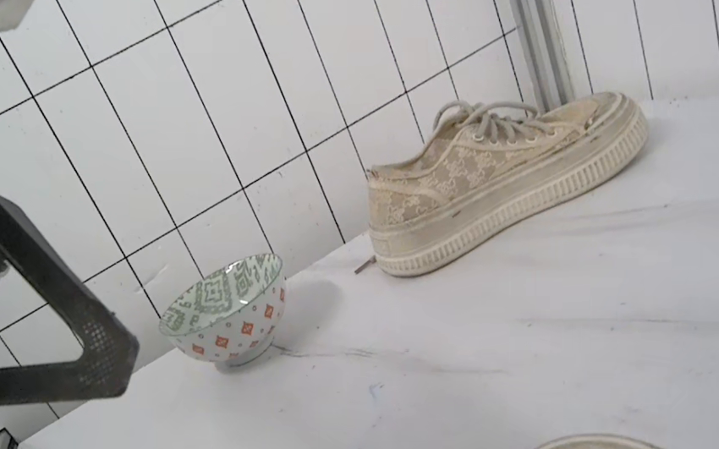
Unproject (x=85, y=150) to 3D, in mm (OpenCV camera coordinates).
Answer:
(-269, -66, 532)

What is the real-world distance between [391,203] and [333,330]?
10.8 cm

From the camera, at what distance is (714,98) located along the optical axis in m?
0.543

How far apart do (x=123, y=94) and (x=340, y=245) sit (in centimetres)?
27.9

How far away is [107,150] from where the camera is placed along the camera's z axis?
0.541m

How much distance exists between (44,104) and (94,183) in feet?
0.263

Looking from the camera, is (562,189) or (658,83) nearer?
(562,189)

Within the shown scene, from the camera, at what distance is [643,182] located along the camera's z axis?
463 millimetres

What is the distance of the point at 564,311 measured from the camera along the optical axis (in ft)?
1.173

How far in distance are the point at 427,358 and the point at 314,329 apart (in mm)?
125

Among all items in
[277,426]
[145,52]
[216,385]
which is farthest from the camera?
[145,52]

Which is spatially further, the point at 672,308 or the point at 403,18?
the point at 403,18

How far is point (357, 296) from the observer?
0.486m

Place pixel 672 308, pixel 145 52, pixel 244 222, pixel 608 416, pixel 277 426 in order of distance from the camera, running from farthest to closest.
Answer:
1. pixel 244 222
2. pixel 145 52
3. pixel 277 426
4. pixel 672 308
5. pixel 608 416

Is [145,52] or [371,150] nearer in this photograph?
[145,52]

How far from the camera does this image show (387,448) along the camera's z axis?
310mm

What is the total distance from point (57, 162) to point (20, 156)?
0.033 metres

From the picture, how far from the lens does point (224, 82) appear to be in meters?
0.580

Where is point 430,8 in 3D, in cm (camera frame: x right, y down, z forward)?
(7.5, -22.4, 66.6)

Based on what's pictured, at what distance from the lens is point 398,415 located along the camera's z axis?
331 mm

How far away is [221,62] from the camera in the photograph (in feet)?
1.888

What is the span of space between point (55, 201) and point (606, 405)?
493 millimetres

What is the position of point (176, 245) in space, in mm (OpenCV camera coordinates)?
(-196, 22, 584)
